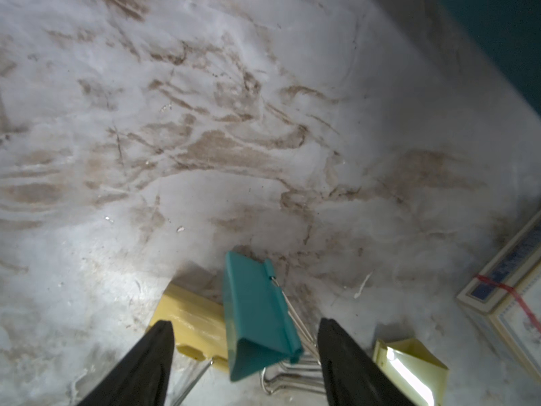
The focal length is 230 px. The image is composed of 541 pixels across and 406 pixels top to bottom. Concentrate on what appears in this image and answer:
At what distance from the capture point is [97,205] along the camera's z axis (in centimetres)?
10.7

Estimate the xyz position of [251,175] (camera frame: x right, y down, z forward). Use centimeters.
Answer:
(-1.1, -1.4, 12.2)

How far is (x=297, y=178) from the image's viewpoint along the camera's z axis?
12.8 cm

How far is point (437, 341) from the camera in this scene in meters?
0.156

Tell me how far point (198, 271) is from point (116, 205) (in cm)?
5.3

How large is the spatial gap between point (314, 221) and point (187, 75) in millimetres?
99

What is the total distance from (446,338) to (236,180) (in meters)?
0.162

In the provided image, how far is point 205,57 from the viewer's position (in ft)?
0.368

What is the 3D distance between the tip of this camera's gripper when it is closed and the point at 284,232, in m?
0.051

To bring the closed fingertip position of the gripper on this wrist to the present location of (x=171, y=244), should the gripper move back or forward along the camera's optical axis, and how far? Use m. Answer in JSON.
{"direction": "forward", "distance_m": 0.021}

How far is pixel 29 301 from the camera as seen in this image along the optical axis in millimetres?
103

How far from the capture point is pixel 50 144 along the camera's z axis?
0.100 meters

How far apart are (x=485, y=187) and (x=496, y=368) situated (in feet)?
0.370

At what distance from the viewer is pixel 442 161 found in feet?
0.477

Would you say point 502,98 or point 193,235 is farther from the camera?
point 502,98

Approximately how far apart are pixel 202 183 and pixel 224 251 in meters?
0.037

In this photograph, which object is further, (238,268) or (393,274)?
(393,274)

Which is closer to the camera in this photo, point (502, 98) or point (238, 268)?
point (238, 268)

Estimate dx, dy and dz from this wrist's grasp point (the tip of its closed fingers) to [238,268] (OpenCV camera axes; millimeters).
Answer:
(-6, -20, 14)

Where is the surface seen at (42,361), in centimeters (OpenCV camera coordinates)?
(-11.9, 7.7, 10.7)

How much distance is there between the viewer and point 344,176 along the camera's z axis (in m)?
0.133

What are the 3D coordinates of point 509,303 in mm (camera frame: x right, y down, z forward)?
(130, 52, 140)

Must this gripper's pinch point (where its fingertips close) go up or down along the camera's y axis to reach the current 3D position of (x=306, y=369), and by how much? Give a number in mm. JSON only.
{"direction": "down", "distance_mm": 43}

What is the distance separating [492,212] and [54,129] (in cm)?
25.1

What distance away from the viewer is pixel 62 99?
0.326 feet
